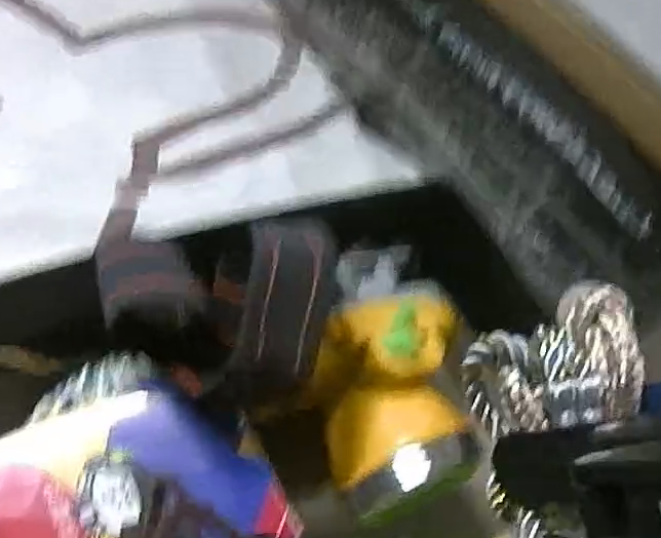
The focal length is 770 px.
Estimate depth: pixel 227,180. I need it in cm. Answer in JSON. Answer: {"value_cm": 34.7}
Depth estimate for pixel 157,336, please. I need it in cm. Answer in JSON. Answer: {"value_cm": 20.7}
Find the distance between pixel 143,65 and the camera. I need it in cm. Answer in JSON. Answer: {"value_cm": 39.1}
is pixel 46,330 behind pixel 273,131 depth-wise
Answer in JSON. Answer: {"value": false}
Tell me the distance from the camera to pixel 173,66. I need it in cm. Answer in JSON. Answer: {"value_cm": 39.6}
Report the depth value at pixel 139,45. I need it in cm. Answer in JSON. Answer: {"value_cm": 39.9}
